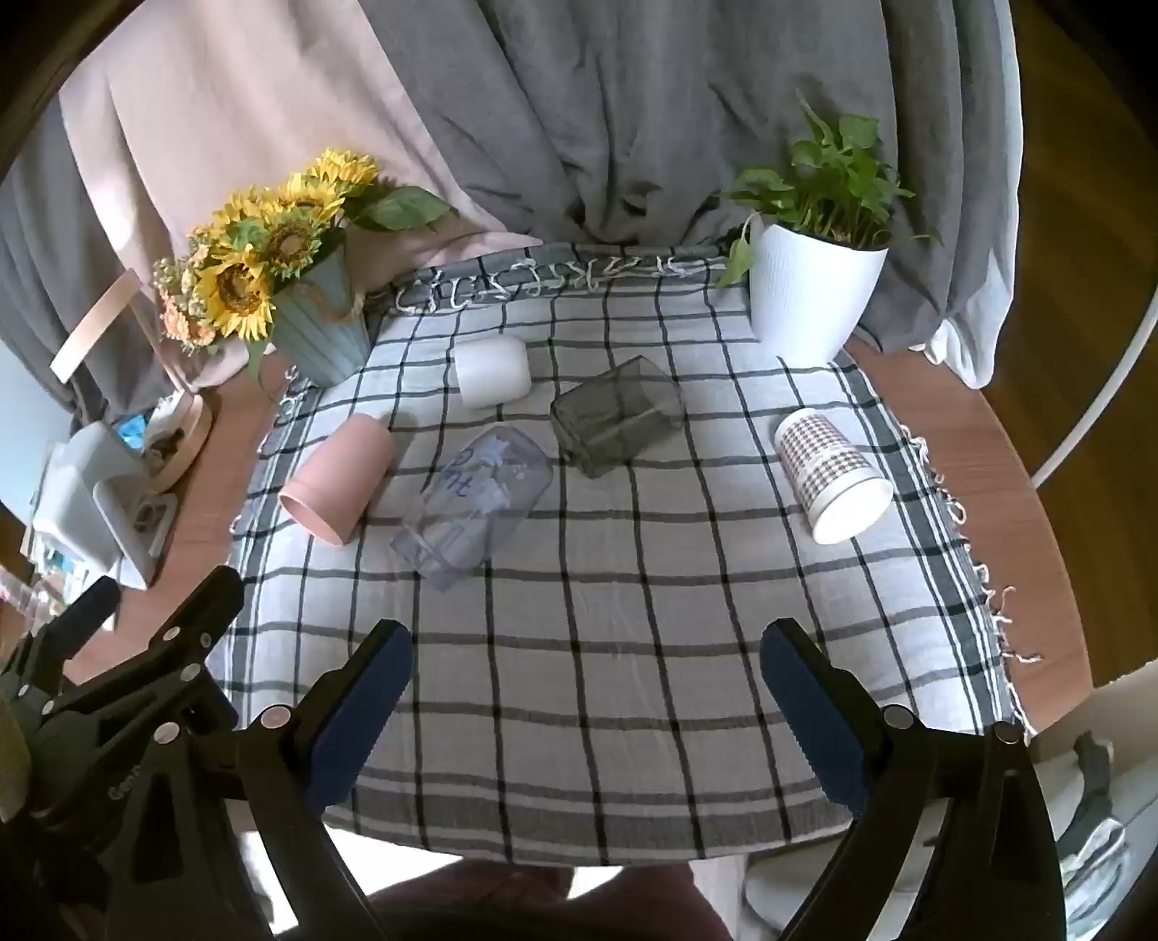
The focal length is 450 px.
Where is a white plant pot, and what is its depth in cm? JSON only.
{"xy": [810, 289], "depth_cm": 33.8}
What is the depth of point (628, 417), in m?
0.334
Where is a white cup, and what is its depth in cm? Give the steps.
Position in the image: (492, 367)
Opposite edges: (456, 379), (528, 363)
Size in pixels = sqrt((528 - 456)^2 + (379 - 363)^2) = 74 px
Physical size: about 6.7 cm
Distance from the camera = focal length * physical size / size in pixels = 450 * 6.7 / 74 = 40.7 cm
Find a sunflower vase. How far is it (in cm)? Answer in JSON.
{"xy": [319, 325], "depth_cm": 40.4}
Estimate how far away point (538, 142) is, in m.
0.367
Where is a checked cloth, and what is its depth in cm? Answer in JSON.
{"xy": [588, 710], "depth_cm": 27.1}
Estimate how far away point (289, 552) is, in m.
0.357
